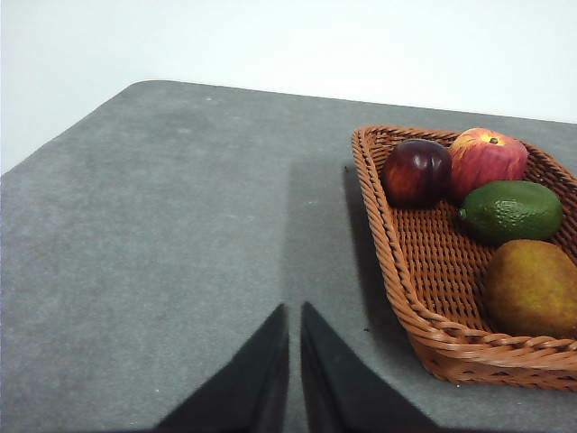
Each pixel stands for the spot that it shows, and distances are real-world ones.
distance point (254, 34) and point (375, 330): 0.540 meters.
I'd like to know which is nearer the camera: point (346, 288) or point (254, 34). Point (346, 288).
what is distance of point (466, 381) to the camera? 0.238 meters.
